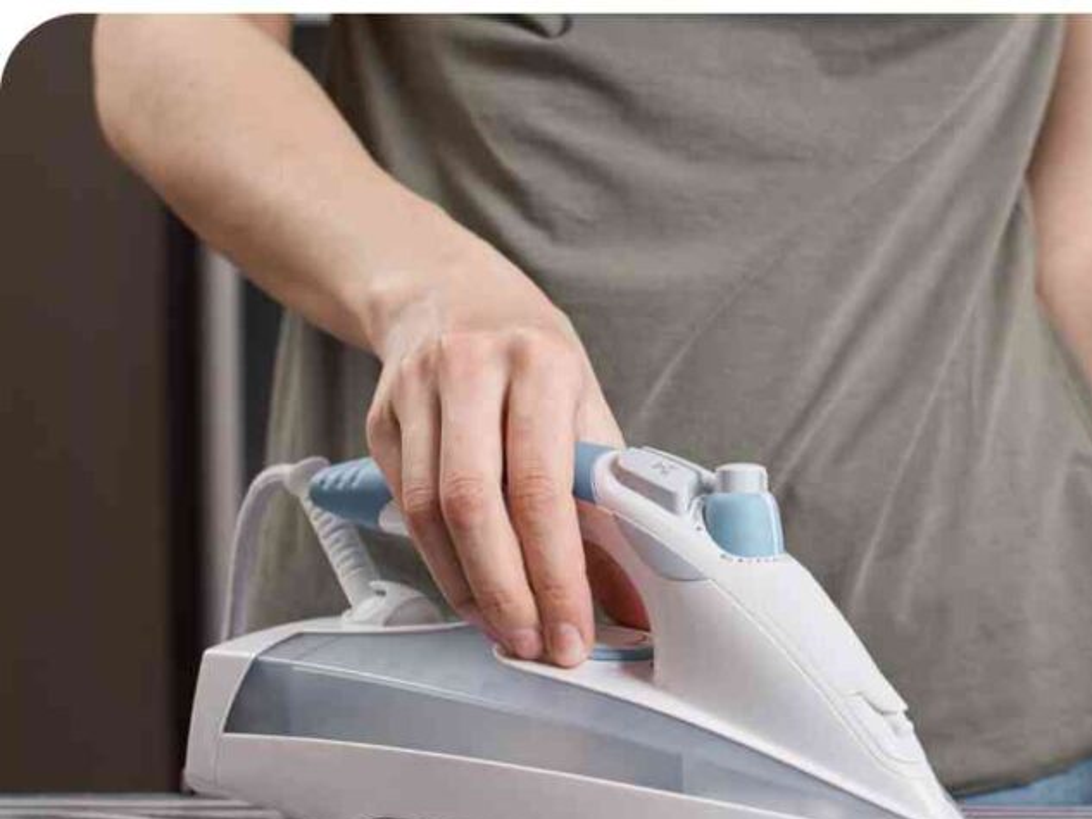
The estimated distance from the gray t-shirt at [789, 328] to the person at [823, 350] is 0.02 m.
Of the person at [823, 350] and the white iron at [601, 740], the camera is closer to the white iron.
